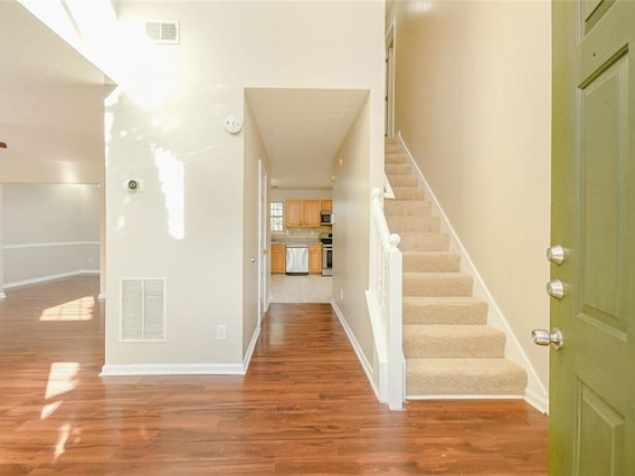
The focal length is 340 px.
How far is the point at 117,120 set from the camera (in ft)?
8.91

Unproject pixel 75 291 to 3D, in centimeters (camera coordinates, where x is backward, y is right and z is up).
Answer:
(-657, -481, -105)

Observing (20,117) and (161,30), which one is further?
(20,117)

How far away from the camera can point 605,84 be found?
0.78 metres

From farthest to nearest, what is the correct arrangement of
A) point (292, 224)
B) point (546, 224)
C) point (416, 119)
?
point (292, 224), point (416, 119), point (546, 224)

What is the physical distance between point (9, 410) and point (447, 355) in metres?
3.11

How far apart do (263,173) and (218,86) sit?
1652 millimetres

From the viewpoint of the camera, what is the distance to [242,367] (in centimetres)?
282

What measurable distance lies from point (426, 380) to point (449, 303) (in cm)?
73

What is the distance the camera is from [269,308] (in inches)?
198

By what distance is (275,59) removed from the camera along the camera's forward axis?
2.73 m

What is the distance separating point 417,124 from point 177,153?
10.5 feet

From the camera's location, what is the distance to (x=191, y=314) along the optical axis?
9.22 feet

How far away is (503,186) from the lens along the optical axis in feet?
8.93

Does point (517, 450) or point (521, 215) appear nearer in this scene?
point (517, 450)

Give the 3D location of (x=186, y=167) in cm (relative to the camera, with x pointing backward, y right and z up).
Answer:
(-276, -109, 59)

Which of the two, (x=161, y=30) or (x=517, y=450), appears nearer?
(x=517, y=450)

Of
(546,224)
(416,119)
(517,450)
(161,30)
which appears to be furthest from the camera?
(416,119)

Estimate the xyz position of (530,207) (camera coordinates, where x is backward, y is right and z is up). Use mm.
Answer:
(-2418, 1480, 214)

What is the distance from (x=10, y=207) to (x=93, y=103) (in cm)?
585

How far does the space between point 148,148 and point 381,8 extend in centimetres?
220

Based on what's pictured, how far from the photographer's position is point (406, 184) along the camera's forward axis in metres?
4.36

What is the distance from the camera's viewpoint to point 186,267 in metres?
2.80
